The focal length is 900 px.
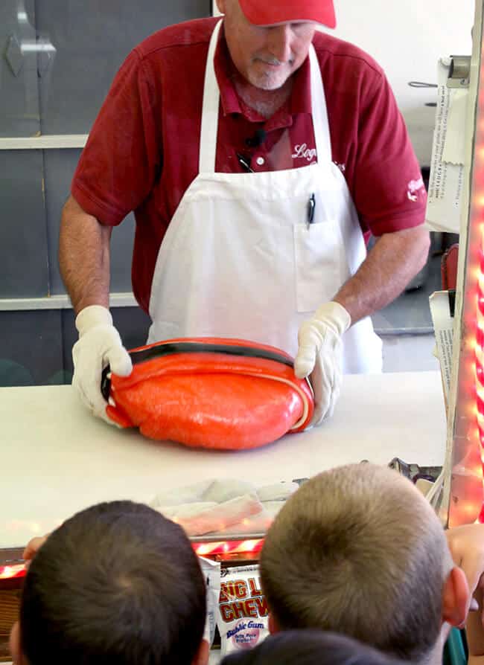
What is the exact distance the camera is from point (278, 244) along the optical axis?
190 cm

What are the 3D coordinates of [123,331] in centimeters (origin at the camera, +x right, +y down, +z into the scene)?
(-34, 0, 260)

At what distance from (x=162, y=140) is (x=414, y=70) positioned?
99 cm

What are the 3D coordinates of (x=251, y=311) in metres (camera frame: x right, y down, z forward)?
(0.02, -0.05, 1.92)

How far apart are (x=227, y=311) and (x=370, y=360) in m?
0.38

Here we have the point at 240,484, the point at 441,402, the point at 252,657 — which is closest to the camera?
the point at 252,657

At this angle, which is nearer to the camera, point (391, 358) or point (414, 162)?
point (414, 162)

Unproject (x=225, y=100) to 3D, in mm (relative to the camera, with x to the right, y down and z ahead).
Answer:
(-34, -477, 1848)

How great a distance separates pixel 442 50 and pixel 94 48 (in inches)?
38.4

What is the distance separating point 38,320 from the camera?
2.72 meters

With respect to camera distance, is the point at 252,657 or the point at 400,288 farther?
the point at 400,288

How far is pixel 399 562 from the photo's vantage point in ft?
2.36

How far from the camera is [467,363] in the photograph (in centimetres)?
112

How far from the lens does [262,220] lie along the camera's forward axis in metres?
1.88

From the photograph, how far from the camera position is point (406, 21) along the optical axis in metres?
2.50

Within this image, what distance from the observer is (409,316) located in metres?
2.84

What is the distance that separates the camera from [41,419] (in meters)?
1.63

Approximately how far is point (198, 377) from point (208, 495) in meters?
0.23

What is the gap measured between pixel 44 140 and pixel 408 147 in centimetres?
106

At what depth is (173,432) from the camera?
58.4 inches

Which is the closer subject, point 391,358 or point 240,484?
point 240,484

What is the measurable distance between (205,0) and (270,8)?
81cm

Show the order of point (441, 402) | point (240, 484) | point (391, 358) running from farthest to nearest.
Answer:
point (391, 358), point (441, 402), point (240, 484)
